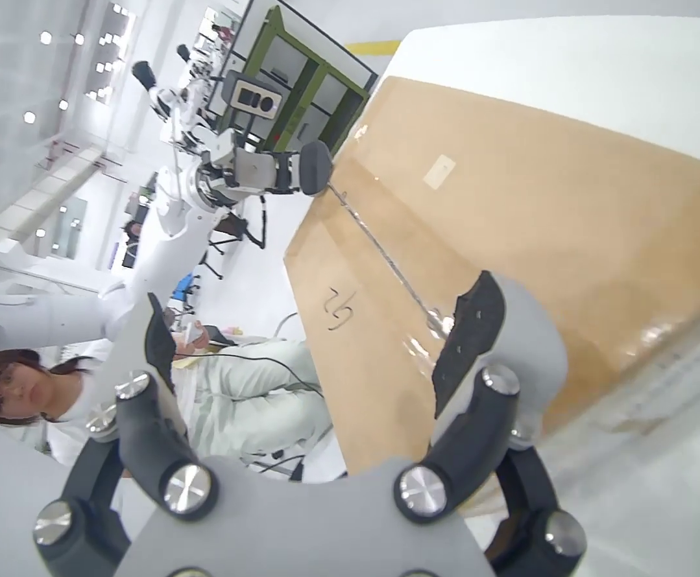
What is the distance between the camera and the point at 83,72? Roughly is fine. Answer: Roughly 175 in.
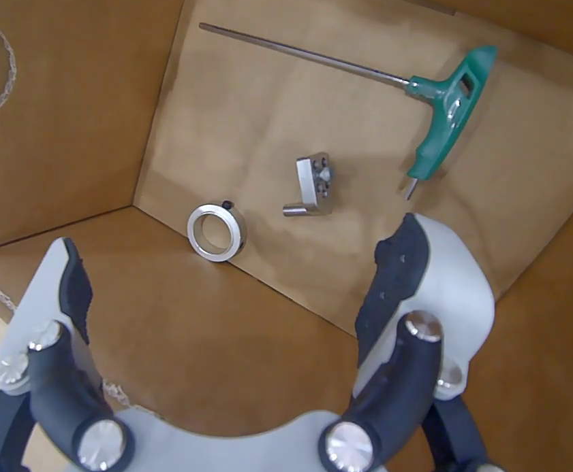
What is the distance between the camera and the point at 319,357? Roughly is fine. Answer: Roughly 9 in.
